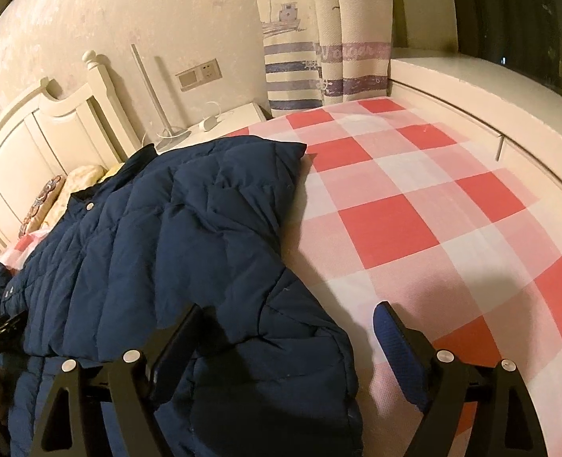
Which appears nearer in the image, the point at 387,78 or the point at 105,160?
the point at 387,78

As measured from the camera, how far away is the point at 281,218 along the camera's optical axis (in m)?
0.16

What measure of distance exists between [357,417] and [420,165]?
0.19 m

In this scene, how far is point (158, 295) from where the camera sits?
11.9cm

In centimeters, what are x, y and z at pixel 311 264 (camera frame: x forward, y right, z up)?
(14.2, 1.8, -2.1)

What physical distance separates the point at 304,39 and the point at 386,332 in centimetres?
65.3

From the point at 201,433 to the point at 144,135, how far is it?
3.414 feet

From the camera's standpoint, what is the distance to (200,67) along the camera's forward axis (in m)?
0.73

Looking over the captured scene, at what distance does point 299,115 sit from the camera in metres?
0.30

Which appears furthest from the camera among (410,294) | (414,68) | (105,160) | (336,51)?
(105,160)

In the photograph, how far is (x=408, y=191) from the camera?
16.4 cm

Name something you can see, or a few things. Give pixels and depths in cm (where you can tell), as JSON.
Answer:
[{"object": "white ledge", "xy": [486, 99]}, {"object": "pink checked bed sheet", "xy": [426, 218], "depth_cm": 14.3}]

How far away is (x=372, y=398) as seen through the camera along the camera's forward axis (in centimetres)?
8.2

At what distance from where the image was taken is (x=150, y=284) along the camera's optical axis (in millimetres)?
126

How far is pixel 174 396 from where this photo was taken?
0.263ft

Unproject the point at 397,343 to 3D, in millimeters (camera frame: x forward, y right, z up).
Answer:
(79, 44, -43)

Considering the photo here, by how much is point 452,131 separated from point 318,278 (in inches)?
9.28

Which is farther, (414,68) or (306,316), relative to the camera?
(414,68)
